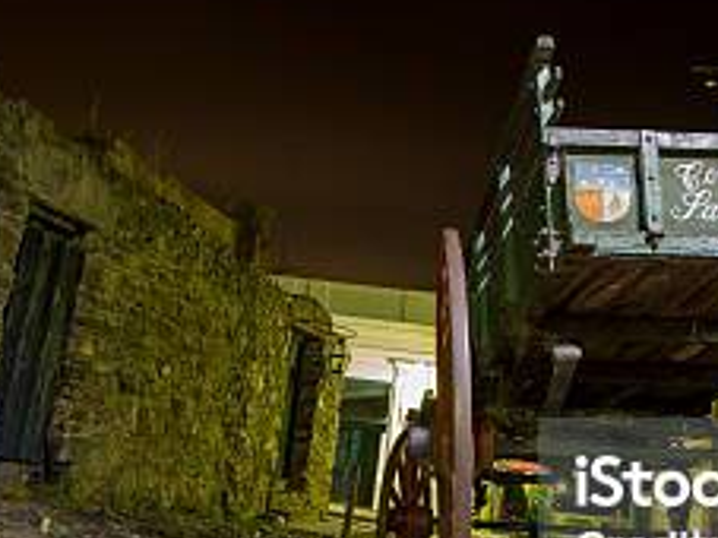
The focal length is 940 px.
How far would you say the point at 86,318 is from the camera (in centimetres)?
832

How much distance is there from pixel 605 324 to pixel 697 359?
0.78 m

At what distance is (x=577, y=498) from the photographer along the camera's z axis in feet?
14.2

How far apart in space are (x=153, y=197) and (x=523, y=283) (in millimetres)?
6889

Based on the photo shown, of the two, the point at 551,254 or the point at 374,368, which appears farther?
the point at 374,368

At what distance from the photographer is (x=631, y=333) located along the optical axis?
342 centimetres

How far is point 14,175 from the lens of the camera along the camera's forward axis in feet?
24.8

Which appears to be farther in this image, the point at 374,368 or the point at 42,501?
the point at 374,368

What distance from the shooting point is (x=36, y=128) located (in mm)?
7824

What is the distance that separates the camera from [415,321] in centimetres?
1921

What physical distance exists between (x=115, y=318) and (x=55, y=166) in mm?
1523

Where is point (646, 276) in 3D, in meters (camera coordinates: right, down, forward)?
(0.94, 0.03, 3.04)

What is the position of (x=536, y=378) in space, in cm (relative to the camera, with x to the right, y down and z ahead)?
(73, 45, 382)

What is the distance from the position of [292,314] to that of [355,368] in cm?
979

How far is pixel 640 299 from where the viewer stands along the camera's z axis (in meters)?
3.25

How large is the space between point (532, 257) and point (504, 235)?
623 millimetres

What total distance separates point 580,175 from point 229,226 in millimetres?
9102

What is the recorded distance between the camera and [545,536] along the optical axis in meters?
5.05

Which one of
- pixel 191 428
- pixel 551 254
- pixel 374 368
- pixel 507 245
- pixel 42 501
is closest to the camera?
pixel 551 254

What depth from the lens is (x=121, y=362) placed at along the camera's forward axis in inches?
342

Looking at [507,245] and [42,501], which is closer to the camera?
[507,245]

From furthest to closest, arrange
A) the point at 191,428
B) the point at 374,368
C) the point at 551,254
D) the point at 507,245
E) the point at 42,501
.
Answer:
the point at 374,368 → the point at 191,428 → the point at 42,501 → the point at 507,245 → the point at 551,254

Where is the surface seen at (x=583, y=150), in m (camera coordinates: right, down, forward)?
(0.69, -0.36, 2.87)
